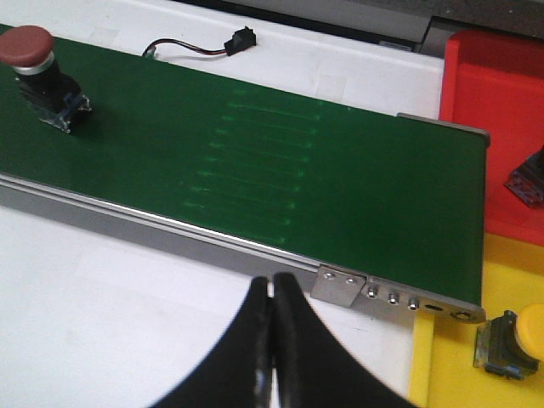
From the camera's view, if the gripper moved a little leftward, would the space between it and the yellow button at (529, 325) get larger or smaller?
Larger.
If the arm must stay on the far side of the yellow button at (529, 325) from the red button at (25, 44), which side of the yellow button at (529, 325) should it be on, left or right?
Right.
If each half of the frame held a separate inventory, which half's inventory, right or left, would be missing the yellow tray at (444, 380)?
Left.
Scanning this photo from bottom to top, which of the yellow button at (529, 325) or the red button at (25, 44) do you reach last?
The red button.
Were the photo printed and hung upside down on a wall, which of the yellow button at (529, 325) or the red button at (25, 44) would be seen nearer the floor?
The red button.
